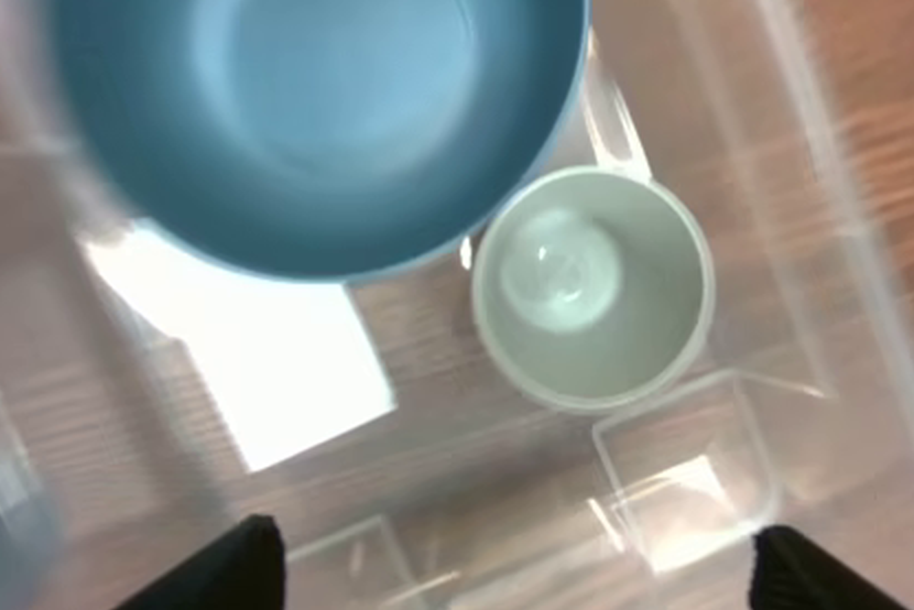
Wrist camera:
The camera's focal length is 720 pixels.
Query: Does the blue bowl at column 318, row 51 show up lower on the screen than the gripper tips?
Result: nope
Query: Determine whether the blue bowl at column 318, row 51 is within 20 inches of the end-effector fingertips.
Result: yep
